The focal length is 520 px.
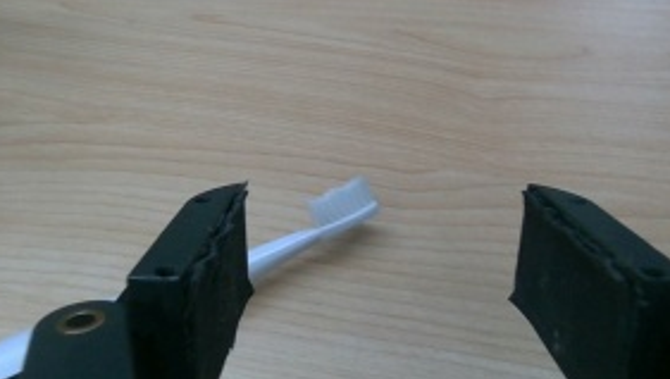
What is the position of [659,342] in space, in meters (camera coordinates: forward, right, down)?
(0.069, 0.044, 0.021)

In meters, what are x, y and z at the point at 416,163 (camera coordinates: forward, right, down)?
(0.214, 0.033, -0.011)

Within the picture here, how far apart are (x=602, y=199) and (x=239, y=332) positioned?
0.468ft

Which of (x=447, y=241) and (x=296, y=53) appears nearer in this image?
(x=447, y=241)

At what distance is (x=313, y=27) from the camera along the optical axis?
0.282 m

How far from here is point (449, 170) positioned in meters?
0.210

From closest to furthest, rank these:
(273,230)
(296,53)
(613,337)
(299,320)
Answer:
1. (613,337)
2. (299,320)
3. (273,230)
4. (296,53)

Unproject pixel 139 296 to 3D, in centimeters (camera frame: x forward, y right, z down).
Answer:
(6.9, -2.6, 1.4)

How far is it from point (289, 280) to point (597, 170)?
0.129m

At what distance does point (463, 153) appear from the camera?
216 millimetres

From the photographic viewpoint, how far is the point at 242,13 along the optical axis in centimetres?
29.7

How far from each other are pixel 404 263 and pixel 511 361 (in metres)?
0.047

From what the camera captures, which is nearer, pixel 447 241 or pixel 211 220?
pixel 211 220

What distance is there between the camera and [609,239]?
0.255 feet

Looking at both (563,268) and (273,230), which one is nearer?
(563,268)

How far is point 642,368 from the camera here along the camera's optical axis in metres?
0.071

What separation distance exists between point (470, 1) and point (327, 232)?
0.182m

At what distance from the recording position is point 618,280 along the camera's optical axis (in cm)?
7.1

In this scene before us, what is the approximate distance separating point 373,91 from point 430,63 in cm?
3.5

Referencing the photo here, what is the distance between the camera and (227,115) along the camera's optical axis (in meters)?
0.241

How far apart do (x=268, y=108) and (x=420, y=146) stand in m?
0.074

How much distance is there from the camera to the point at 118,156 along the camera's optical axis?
0.751ft

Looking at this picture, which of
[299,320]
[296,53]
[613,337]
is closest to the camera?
[613,337]
